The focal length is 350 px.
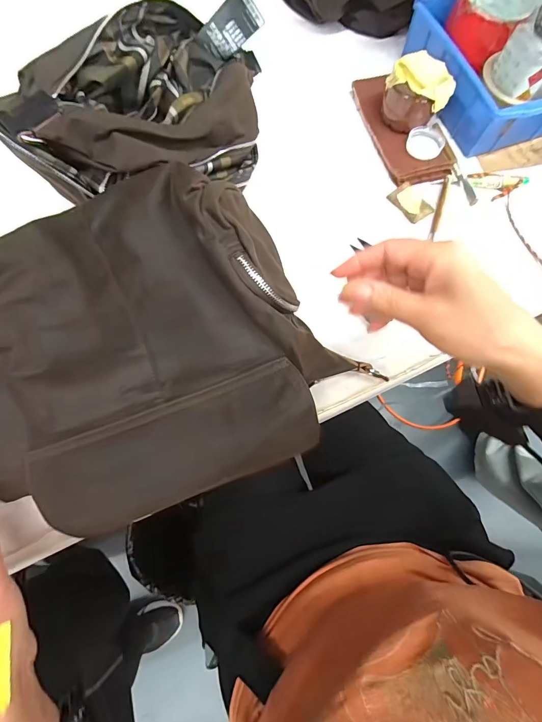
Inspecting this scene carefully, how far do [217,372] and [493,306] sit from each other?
0.20m

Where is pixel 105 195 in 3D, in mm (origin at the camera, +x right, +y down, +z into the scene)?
(-135, -135, 281)

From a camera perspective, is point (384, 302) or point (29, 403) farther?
point (29, 403)

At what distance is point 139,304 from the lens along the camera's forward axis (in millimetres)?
299

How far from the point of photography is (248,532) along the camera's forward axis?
0.45 meters

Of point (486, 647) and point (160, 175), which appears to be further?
point (160, 175)

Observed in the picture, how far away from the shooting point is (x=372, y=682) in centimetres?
21.5

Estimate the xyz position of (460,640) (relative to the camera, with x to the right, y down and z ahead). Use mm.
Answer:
(116, 172, 212)

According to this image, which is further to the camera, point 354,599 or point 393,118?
point 393,118

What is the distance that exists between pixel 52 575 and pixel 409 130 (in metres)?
0.82

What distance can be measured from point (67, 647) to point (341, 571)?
0.46 m

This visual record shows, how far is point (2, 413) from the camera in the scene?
256 mm

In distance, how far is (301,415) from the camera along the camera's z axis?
0.28 meters

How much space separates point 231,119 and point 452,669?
1.555ft

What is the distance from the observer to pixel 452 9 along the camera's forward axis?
388mm

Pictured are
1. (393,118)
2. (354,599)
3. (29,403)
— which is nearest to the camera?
(29,403)

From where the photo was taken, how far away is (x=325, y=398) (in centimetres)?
33.3

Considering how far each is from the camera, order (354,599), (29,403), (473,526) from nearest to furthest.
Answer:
(29,403) → (354,599) → (473,526)

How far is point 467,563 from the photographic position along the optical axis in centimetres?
36.8

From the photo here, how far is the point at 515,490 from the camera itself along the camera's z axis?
30.76 inches

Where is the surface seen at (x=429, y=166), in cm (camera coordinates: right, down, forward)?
(17.8, -21.8, 38.8)

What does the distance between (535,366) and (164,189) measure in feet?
0.97

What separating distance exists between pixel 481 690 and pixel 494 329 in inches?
7.80
